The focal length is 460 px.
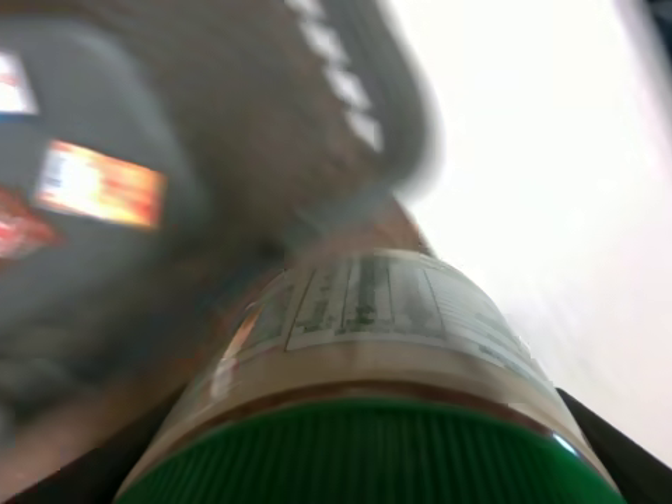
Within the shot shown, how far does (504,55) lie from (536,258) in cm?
27.4

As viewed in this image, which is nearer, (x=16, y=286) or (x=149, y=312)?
(x=16, y=286)

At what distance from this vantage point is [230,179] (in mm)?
438

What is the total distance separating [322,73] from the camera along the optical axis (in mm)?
340

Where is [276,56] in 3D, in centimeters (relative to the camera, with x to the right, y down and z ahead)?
(-4.6, -15.3, 36.0)

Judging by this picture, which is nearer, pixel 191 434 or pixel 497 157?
pixel 191 434

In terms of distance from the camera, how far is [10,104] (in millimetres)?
369

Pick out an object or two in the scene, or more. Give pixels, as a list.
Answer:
- jar (367, 336)

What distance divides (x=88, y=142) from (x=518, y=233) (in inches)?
20.25

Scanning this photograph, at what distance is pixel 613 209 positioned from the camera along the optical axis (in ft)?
1.73

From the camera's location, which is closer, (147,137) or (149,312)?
(149,312)

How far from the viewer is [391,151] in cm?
32.1

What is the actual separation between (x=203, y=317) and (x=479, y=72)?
0.42 m

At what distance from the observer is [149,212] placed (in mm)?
415

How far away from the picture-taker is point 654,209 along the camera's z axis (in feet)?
1.65

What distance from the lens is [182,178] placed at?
44.3cm

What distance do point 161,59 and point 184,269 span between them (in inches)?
7.55

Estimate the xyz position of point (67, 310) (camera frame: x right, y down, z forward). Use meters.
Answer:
(-0.201, 0.044, 0.361)
